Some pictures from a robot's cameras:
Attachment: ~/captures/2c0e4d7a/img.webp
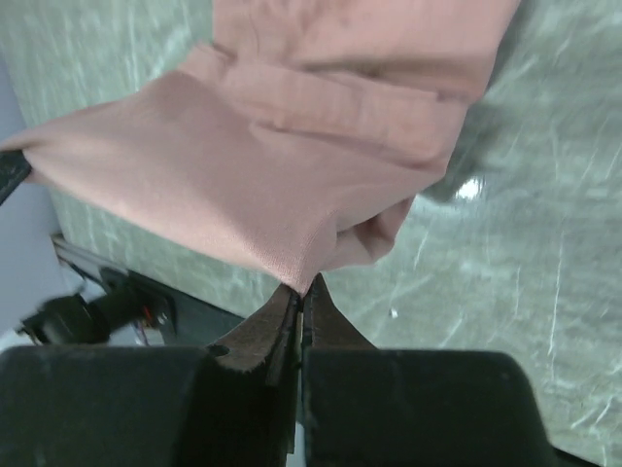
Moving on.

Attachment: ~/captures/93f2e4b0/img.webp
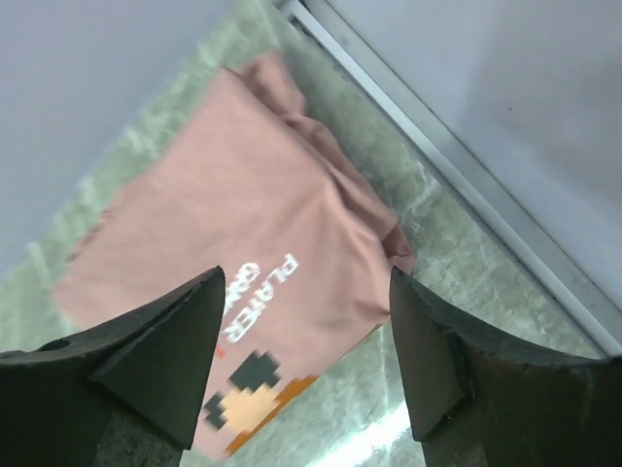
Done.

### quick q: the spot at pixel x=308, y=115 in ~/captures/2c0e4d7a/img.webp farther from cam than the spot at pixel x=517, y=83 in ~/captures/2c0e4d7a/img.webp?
yes

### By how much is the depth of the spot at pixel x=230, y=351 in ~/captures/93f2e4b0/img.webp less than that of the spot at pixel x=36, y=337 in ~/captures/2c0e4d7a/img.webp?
199 millimeters

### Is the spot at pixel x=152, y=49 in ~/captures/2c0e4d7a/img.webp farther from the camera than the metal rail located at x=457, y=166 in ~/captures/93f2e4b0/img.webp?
yes

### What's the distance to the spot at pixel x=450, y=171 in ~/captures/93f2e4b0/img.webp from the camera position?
280 millimeters

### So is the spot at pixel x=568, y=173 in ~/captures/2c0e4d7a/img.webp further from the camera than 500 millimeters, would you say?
no

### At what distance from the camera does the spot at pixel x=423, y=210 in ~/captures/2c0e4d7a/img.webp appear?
274 millimeters

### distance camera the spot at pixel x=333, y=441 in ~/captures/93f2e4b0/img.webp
307 millimeters

